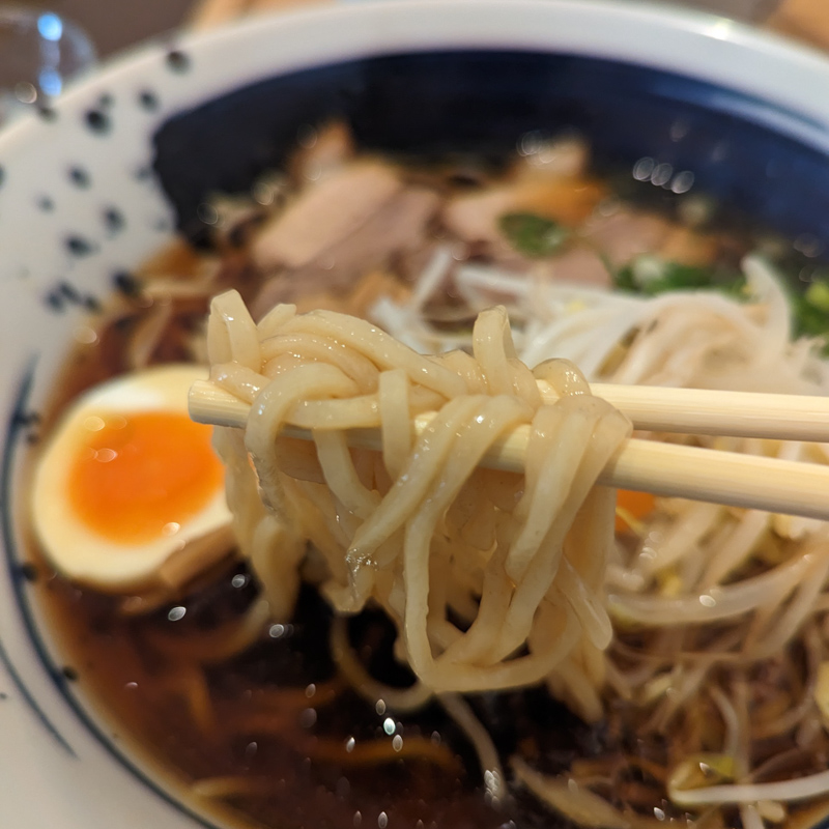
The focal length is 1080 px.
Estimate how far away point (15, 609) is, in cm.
18.7
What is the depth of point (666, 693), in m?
0.186
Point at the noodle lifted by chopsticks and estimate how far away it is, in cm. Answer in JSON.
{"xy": [426, 493], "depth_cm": 14.7}
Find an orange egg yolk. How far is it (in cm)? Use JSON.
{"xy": [143, 475], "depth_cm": 20.9}
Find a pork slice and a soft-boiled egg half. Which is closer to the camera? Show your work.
Pork slice: at (356, 250), depth ≈ 25.5 cm
Soft-boiled egg half: at (127, 481), depth ≈ 20.8 cm
Comparison: 20.8 < 25.5
Closer to the camera: soft-boiled egg half
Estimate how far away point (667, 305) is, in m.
0.199
